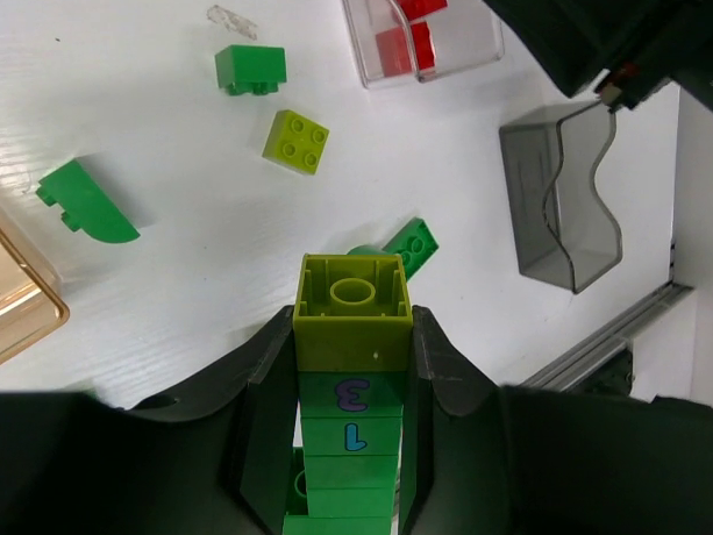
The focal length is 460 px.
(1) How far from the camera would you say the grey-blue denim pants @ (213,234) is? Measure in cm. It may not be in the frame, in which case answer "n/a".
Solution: n/a
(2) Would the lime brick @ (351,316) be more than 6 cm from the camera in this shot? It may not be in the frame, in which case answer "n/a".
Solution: Yep.
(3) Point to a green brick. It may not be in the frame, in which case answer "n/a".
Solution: (250,70)
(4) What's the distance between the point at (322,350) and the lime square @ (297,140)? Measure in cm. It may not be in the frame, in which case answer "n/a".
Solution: 19.4
